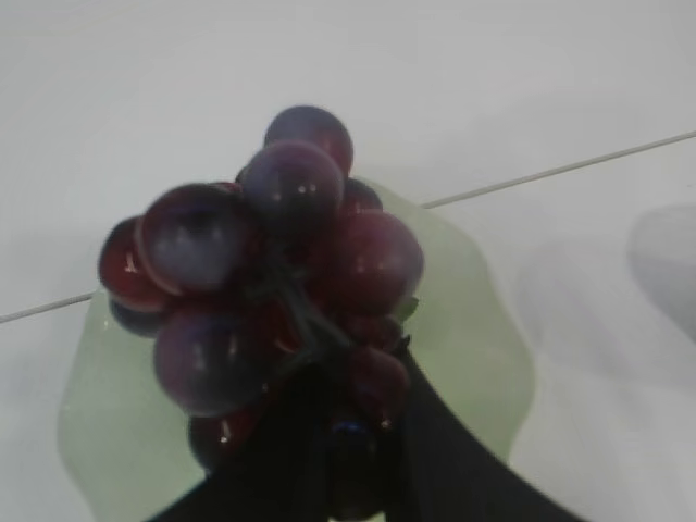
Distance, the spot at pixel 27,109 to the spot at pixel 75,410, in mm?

238

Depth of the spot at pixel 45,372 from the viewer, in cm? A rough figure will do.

31

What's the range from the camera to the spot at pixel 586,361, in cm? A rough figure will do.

31

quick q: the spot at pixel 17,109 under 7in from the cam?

no

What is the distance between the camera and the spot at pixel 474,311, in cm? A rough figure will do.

32

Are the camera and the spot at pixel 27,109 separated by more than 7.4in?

yes

